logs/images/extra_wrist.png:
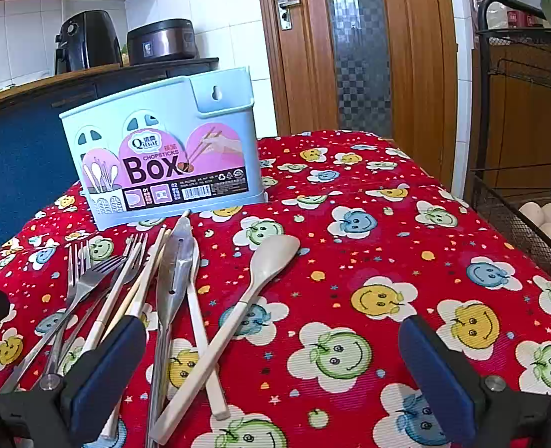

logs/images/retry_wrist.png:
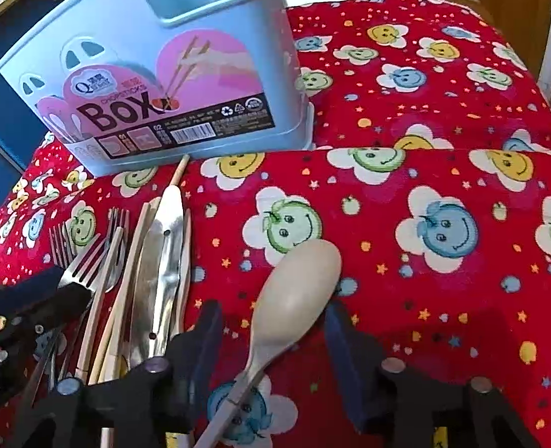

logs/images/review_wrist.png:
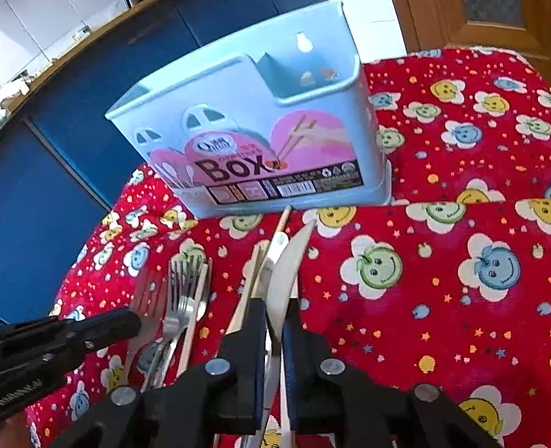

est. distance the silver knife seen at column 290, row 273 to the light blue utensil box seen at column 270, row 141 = 10.7 cm
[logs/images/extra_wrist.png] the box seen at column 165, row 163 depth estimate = 25.8 cm
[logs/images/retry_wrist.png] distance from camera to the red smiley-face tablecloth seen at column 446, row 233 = 12.3 cm
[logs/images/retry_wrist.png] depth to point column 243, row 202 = 15.9 cm
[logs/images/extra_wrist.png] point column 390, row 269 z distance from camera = 18.1 cm
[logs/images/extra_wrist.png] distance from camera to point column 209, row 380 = 12.6 cm
